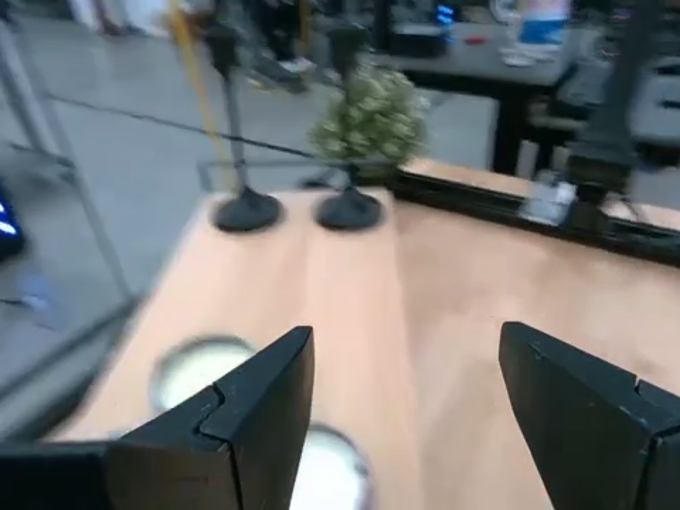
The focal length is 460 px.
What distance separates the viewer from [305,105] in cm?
420.0

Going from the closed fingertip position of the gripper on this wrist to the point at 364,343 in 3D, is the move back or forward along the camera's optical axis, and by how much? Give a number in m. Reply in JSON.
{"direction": "forward", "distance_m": 0.203}

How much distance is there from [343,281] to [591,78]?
3.162 feet

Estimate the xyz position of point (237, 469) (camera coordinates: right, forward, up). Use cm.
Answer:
(-1.4, 6.1, -2.9)

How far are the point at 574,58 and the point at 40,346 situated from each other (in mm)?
2014

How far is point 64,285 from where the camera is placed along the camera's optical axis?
2111 mm

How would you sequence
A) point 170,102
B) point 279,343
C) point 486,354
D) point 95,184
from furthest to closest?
point 170,102 > point 95,184 > point 486,354 > point 279,343

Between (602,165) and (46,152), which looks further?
(46,152)

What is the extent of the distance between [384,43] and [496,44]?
298 millimetres

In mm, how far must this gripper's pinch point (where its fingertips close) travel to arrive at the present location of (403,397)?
178

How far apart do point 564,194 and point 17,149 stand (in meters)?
3.605

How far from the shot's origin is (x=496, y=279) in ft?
1.976

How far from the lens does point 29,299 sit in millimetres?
2033

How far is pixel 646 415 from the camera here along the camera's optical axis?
0.060 metres

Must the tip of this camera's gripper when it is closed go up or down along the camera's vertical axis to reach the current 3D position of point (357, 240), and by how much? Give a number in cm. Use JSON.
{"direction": "up", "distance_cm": 3.4}

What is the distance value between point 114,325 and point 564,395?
2.056 meters

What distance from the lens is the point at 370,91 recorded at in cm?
64.5

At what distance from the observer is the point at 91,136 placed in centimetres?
366.9

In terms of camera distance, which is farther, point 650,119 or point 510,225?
point 650,119

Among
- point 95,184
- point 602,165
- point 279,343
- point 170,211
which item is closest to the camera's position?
point 279,343

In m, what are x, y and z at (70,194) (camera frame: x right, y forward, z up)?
(-1.637, 2.852, 0.365)

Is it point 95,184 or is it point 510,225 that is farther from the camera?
point 95,184

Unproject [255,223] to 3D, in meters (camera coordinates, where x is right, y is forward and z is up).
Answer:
(-0.078, 0.433, 0.030)

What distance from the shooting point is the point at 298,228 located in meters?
0.440

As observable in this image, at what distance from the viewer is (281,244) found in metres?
0.419

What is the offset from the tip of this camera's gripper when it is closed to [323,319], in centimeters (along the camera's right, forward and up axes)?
(-2.7, 22.4, -2.7)

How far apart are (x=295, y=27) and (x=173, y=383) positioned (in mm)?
5175
